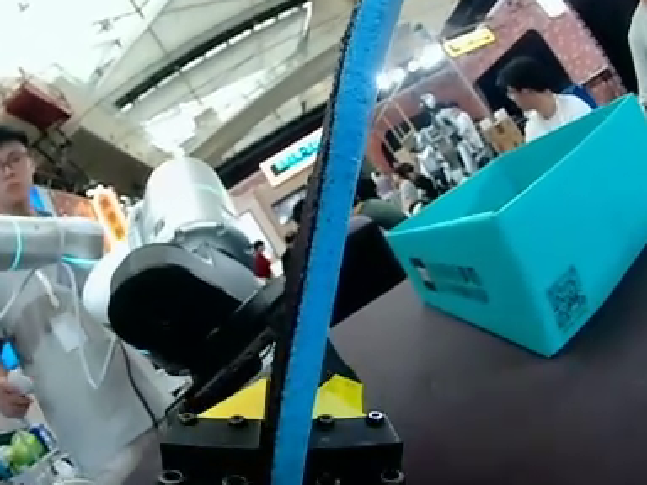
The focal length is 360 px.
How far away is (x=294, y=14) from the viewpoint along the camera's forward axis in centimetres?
611.4

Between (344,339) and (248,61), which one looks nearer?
(344,339)

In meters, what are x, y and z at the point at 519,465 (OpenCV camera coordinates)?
(0.137, 0.146, 0.176)

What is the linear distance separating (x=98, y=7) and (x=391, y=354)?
18.662ft

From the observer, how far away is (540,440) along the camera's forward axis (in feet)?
0.606

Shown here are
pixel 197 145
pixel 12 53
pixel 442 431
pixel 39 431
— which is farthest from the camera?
pixel 197 145

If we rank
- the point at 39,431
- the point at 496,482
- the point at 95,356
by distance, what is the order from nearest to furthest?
the point at 496,482 → the point at 95,356 → the point at 39,431

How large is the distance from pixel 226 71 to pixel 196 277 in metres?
7.083

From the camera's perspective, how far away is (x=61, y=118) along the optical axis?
173.01 inches

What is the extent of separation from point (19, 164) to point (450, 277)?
1093mm

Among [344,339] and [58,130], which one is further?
[58,130]

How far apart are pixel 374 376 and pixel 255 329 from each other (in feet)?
0.985

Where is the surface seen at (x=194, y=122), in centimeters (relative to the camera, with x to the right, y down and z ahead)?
(-259.0, -250.0, 664.2)

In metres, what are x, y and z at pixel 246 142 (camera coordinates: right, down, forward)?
(-1.634, -2.195, 7.386)

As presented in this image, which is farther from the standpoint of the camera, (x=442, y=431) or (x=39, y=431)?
(x=39, y=431)

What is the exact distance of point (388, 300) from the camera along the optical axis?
75.5 cm

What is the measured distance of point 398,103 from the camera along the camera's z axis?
6464mm

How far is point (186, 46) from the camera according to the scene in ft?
17.185

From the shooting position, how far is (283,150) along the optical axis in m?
7.337

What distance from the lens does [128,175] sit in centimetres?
634.0

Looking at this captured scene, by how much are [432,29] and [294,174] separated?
4.117m

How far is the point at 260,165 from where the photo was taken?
7.349m

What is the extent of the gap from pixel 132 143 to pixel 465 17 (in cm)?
677.0
